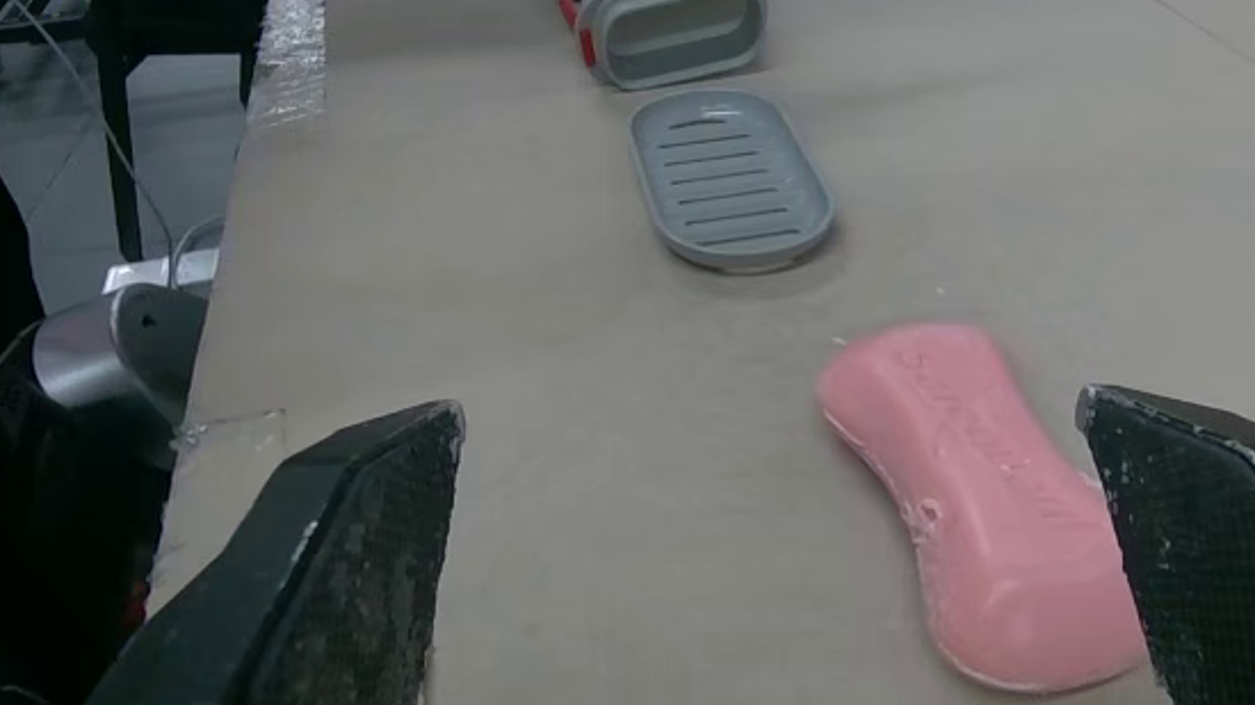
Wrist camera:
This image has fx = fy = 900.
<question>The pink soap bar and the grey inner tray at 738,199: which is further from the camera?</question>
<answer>The grey inner tray.</answer>
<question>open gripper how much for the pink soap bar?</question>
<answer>3.5 cm.</answer>
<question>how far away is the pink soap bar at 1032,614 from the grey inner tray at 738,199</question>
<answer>16.2 cm.</answer>
